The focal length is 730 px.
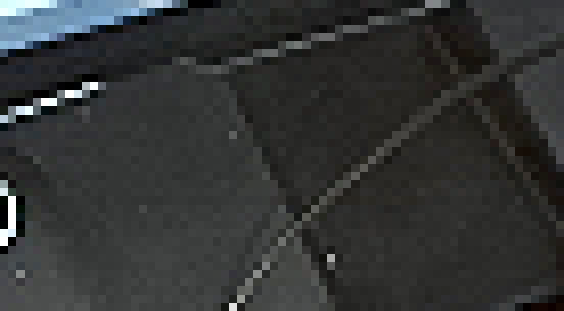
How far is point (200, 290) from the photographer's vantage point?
42.1cm

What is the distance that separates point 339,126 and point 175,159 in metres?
0.132

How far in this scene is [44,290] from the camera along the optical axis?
40.5cm

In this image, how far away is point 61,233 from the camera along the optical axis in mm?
422

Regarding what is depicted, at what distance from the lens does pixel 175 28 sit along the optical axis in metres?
0.790

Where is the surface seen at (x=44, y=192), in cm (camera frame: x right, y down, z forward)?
(-13.6, 2.2, 43.1)

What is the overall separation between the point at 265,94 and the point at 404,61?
0.371 feet

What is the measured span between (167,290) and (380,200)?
165 millimetres

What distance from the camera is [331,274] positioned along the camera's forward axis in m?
0.467

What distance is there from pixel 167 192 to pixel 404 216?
6.39 inches

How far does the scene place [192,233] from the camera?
43.6 cm

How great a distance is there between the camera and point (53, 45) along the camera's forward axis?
75.1 centimetres

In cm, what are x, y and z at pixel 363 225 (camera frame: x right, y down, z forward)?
(5.5, 4.7, 49.1)

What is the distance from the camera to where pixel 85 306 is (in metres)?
0.405

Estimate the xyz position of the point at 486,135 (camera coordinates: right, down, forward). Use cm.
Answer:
(15.1, -1.5, 54.4)

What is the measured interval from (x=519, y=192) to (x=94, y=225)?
0.964 ft

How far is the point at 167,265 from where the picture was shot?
42.4 cm
